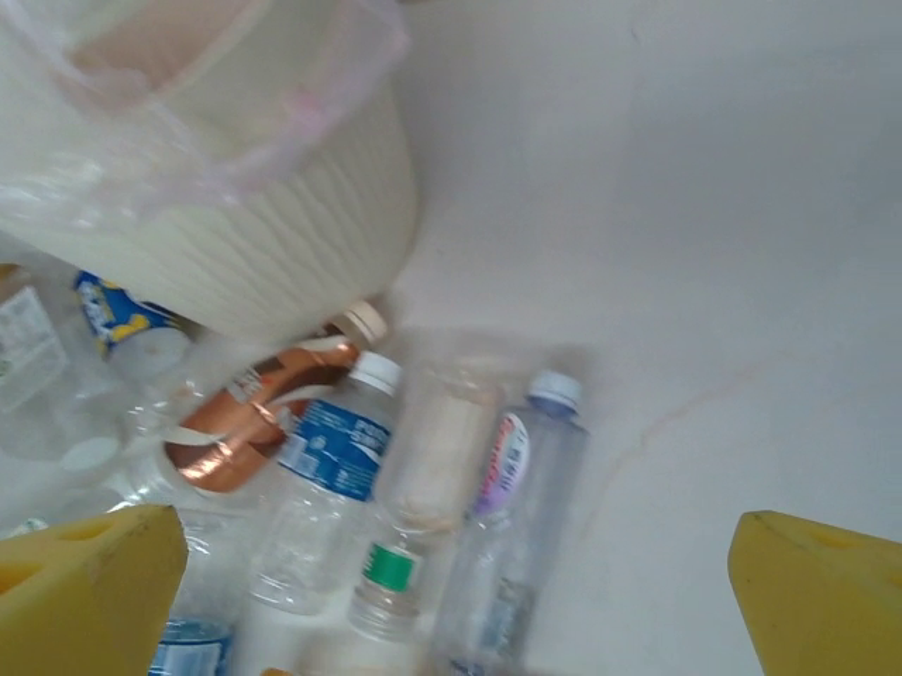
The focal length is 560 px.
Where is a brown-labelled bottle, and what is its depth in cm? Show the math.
Location: (233, 435)
Edges: (183, 477), (378, 315)
Span in pixels = √((378 − 183)² + (477 − 315)²) = 254 px
Real span ≈ 16.2 cm
Distance from the camera = focal length × real span / span in pixels = 560 × 16.2 / 254 = 35.7 cm
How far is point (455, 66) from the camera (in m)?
0.488
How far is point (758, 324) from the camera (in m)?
0.370
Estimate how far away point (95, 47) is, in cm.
37.9
